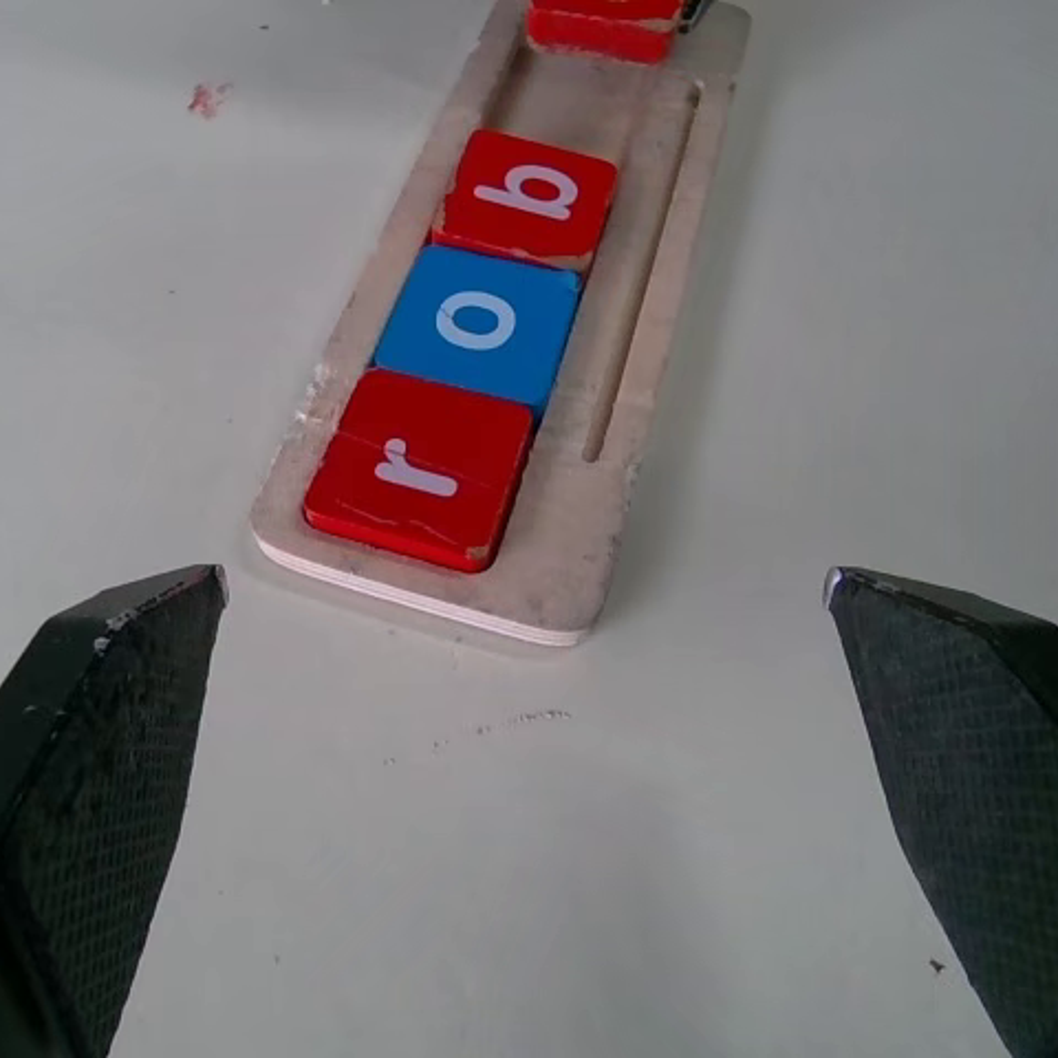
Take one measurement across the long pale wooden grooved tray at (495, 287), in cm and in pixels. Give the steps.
True size ≈ 5.8 cm
Edge pixels: (373, 254), (673, 335)
Apparent size = sqrt((673 - 373)^2 + (335 - 254)^2) = 311 px
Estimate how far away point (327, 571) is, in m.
0.141
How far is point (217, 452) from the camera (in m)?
0.151
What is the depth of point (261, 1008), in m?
0.113
